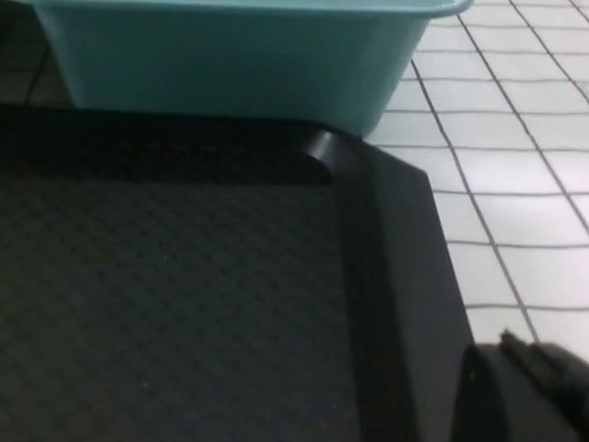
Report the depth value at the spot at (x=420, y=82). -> Roughly 48.1 cm.
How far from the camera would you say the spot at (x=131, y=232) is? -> Roughly 34.2 cm from the viewpoint.
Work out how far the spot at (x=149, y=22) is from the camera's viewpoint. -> I'd say 34.7 cm.
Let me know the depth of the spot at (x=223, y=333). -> The spot at (x=223, y=333) sits about 30.0 cm away.
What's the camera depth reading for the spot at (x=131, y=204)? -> It's roughly 35.8 cm from the lens.
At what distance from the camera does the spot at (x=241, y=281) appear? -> I'd say 32.4 cm.
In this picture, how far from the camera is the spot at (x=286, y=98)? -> It's about 39.8 cm away.
